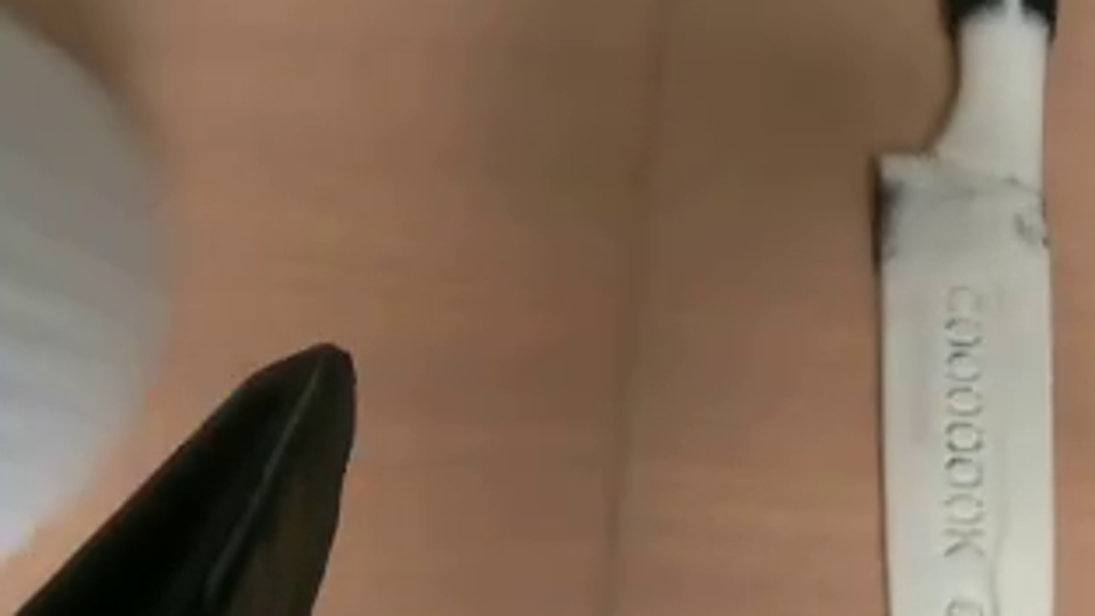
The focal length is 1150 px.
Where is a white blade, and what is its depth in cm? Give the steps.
Position in the image: (960, 197)
Endpoints: (882, 282), (1047, 283)
Span in the image = √((1047 - 882)² + (283 - 282)²) = 165 px
True span ≈ 4.6 cm
Distance = focal length · true span / span in the image = 1150 · 4.6 / 165 = 32.1 cm
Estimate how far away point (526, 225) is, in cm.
32.9
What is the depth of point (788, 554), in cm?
30.7
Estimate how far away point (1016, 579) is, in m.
0.30
